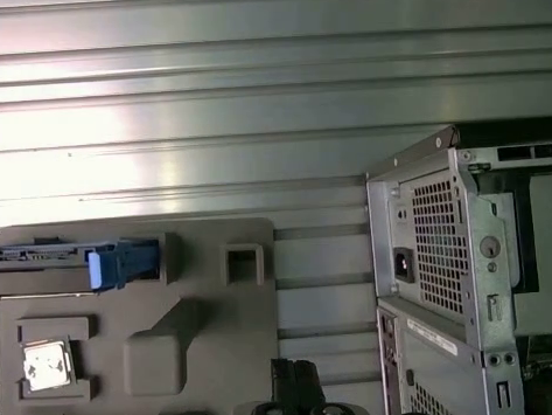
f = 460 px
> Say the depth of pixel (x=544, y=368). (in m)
That's 0.358 m.
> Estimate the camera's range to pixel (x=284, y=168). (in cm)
It's roughly 37.8 cm from the lens.
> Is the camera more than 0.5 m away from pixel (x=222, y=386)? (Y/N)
N
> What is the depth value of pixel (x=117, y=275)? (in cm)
It's 22.5 cm away.
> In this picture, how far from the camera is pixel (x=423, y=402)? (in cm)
I'd say 28.3 cm.
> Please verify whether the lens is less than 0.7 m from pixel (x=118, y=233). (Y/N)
Y
